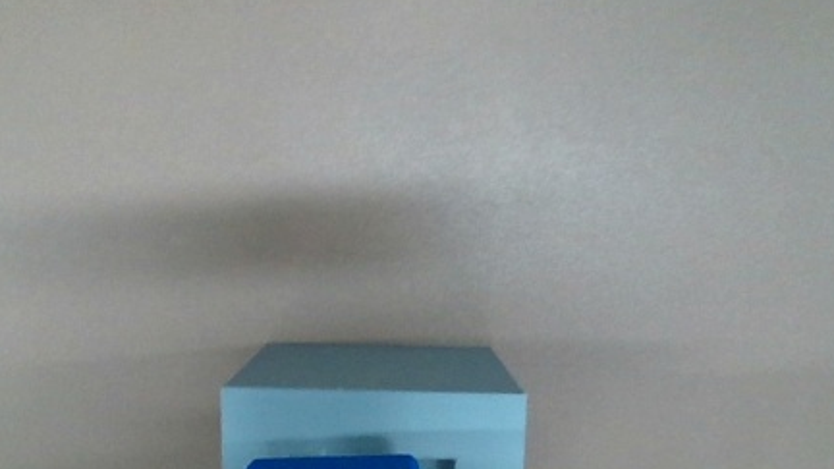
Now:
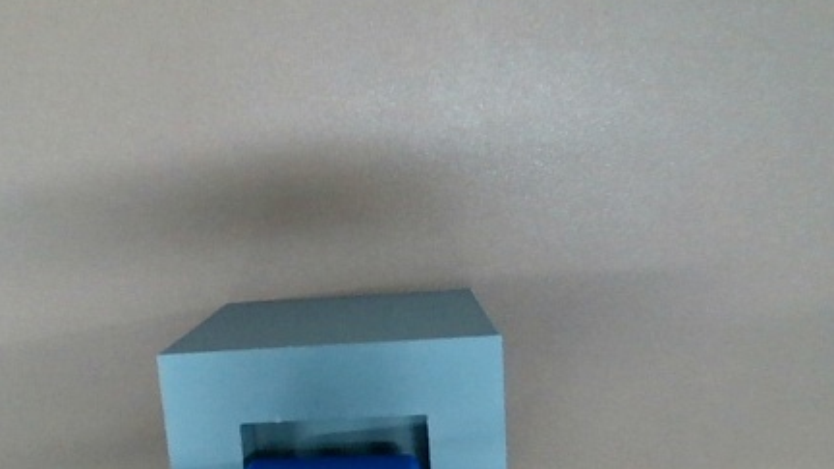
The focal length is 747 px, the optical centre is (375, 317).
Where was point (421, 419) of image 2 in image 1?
[449, 463]
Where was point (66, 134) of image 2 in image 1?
[136, 177]
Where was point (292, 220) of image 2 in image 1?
[334, 272]
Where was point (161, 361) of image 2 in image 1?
[222, 394]
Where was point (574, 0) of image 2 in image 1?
[603, 100]
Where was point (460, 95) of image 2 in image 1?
[495, 174]
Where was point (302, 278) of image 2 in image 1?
[338, 325]
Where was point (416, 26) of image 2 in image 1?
[461, 109]
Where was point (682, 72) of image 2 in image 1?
[694, 170]
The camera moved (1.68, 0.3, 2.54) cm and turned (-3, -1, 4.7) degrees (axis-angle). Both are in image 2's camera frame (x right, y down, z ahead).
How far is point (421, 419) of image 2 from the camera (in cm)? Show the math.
Match in image 1: (449, 463)
Lens distortion: small
Without the rotation = (449, 463) rotated by (3, 1, -4.7) degrees = (472, 416)
Shift in x = 472 - 421 = 51 px
Pixels from centre = 472 - 375 = 97 px
Depth = (focal length * move right - pixels from centre * move ahead) / shift = (747 * 1.68 - 97 * 2.54) / 51 = (1254.96 - 246.38) / 51 = 1008.58 / 51 = 19.8 cm
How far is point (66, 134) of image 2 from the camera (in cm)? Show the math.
Match in image 1: (136, 177)
Lens distortion: small
Without the rotation = (136, 177) rotated by (3, 1, -4.7) degrees = (136, 157)
Shift in x = 136 - 66 = 70 px
Pixels from centre = 136 - 375 = -239 px
Depth = (focal length * move right - pixels from centre * move ahead) / shift = (747 * 1.68 - (-239) * 2.54) / 70 = (1254.96 - (-607.06)) / 70 = 1862.02 / 70 = 26.6 cm
